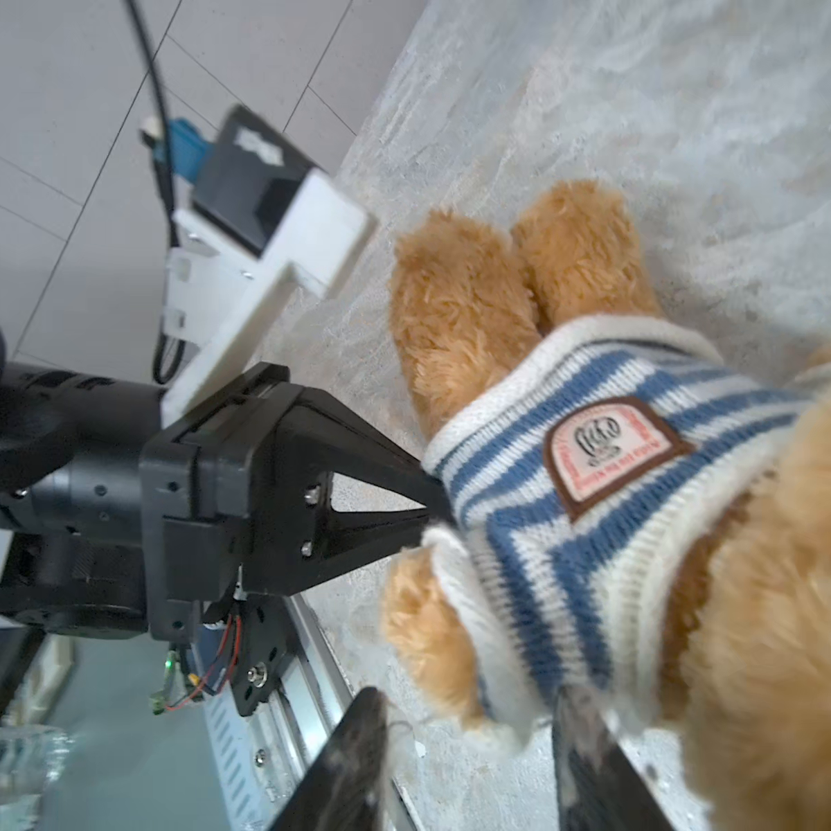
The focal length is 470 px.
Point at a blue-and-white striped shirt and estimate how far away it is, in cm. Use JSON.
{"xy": [602, 454], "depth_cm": 12.6}
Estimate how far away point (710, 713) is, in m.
0.095
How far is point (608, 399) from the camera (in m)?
0.136
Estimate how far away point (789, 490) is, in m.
0.091
